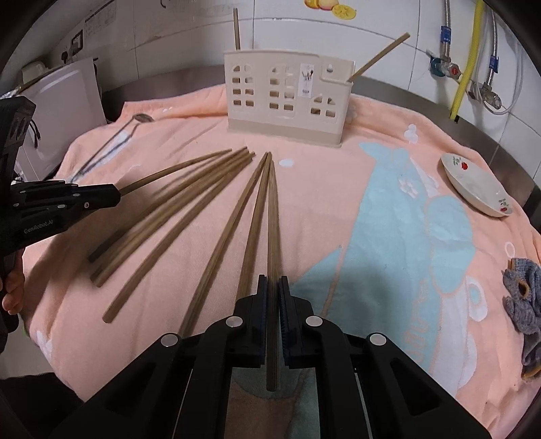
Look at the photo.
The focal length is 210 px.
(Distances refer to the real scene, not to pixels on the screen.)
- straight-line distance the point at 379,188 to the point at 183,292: 237mm
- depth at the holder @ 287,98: 253mm
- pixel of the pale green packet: no pale green packet in this image
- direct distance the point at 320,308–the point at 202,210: 136mm
